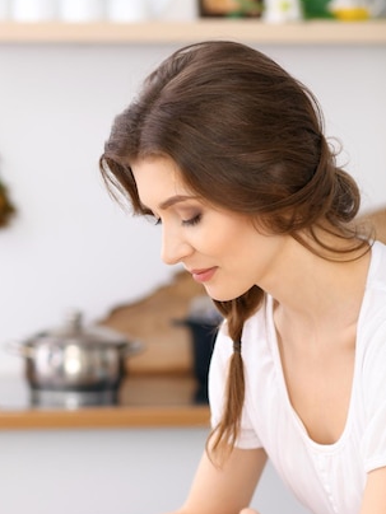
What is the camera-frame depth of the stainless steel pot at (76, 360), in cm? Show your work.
Opposite edges: (18, 347), (135, 347)
Actual size parallel to the image plane: about 27.1 cm
Size in pixels = 135 - 18 = 117 px
Focal length: about 1310 px
Depth = focal length * actual size / size in pixels = 1310 * 27.1 / 117 = 303.4 cm
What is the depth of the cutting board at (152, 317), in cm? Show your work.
Opposite edges: (180, 271), (180, 374)
Actual size parallel to the image plane: about 27.2 cm
Size in pixels = 374 - 271 = 103 px
Depth = focal length * actual size / size in pixels = 1310 * 27.2 / 103 = 345.9 cm
